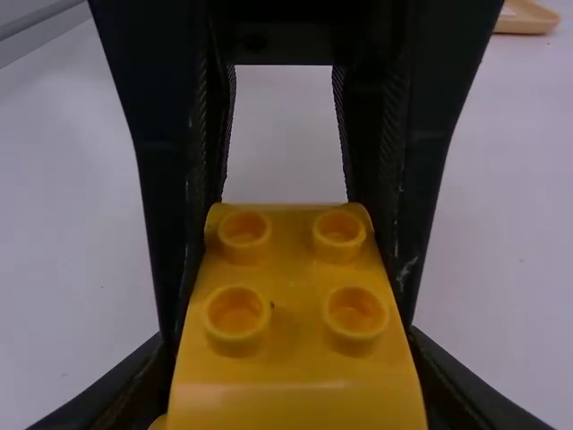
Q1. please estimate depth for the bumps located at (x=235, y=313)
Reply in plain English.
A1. Estimated at 5.6 centimetres.

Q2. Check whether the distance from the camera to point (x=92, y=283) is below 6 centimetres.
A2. No.

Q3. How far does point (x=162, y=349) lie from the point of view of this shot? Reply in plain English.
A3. Maybe 7.2 centimetres.

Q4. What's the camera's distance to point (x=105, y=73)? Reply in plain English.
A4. I'd say 27.7 centimetres.

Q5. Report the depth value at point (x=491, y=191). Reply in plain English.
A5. Approximately 17.3 centimetres.

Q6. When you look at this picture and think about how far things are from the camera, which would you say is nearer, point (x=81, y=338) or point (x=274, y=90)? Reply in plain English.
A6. point (x=81, y=338)

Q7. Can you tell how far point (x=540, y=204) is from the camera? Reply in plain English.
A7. Roughly 16.6 centimetres.

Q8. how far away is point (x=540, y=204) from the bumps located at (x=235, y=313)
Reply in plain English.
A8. It's about 17.0 centimetres.

